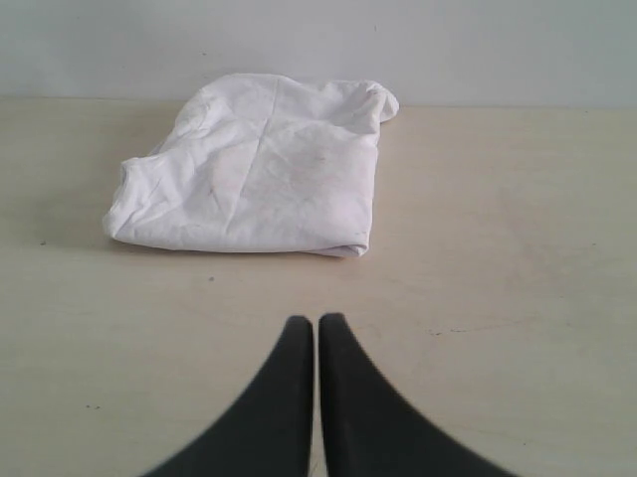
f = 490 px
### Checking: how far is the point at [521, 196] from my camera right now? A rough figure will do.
About 48 centimetres from the camera.

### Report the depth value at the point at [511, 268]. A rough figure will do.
Its depth is about 40 centimetres.

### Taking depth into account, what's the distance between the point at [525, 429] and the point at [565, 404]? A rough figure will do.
About 3 centimetres.

